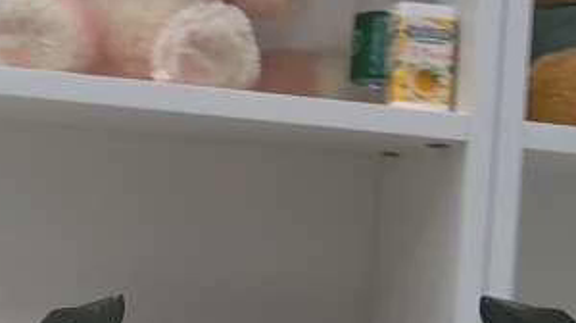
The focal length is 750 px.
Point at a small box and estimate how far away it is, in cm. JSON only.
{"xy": [423, 31], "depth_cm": 53.0}
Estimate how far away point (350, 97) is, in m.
0.62
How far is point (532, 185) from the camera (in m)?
0.74
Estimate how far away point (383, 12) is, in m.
0.59
